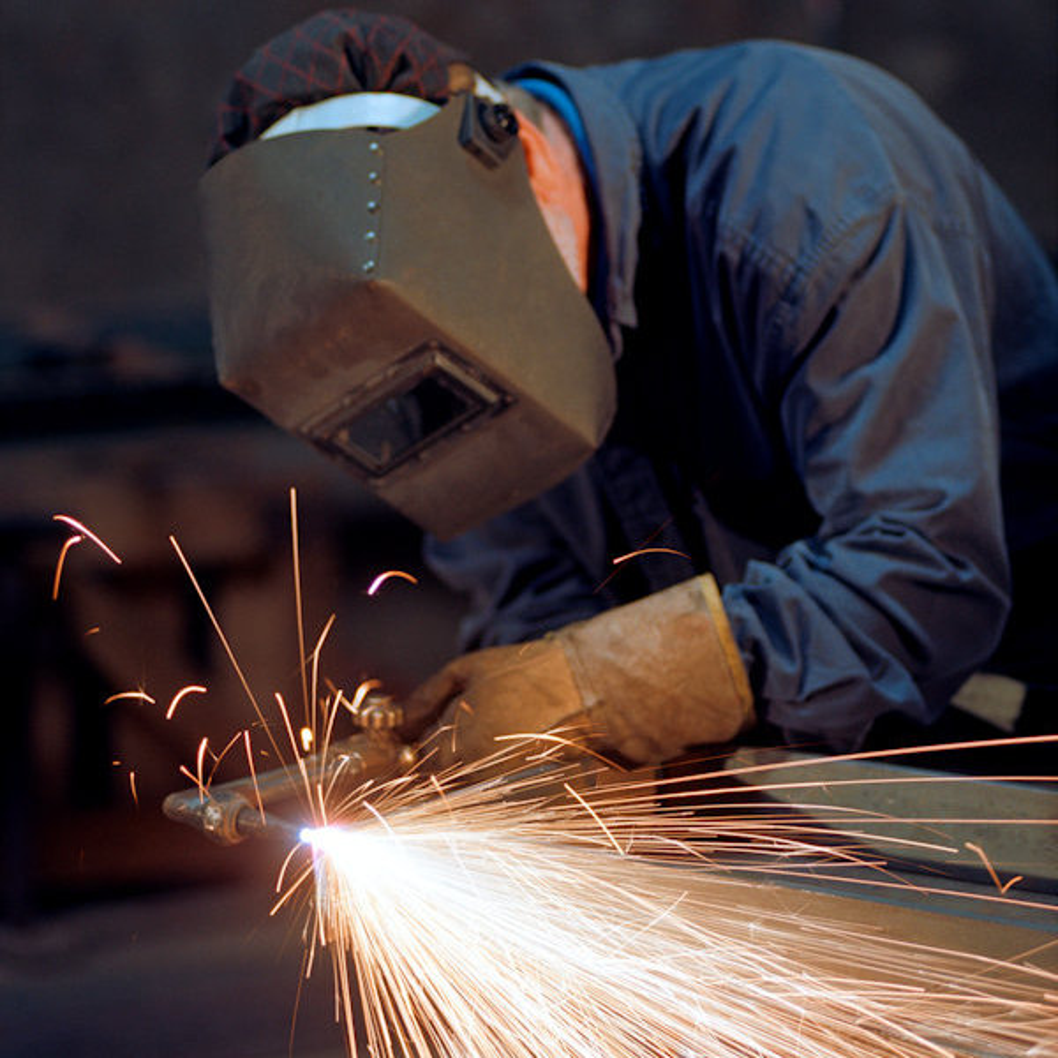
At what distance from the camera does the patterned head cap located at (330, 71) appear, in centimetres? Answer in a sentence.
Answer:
The camera sees the patterned head cap located at (330, 71) at a depth of 114.5cm.
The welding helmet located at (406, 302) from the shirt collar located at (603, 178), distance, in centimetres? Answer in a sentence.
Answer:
The vector from the welding helmet located at (406, 302) to the shirt collar located at (603, 178) has a length of 26.0cm.
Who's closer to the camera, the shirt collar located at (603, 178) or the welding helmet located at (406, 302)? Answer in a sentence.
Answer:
Between the shirt collar located at (603, 178) and the welding helmet located at (406, 302), the lens is nearest to the welding helmet.
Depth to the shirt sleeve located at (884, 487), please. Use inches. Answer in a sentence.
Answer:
The shirt sleeve located at (884, 487) lies at roughly 45.6in from the camera.
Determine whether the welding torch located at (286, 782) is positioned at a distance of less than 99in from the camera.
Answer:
yes
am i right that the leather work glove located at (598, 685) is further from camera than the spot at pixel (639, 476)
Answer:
no
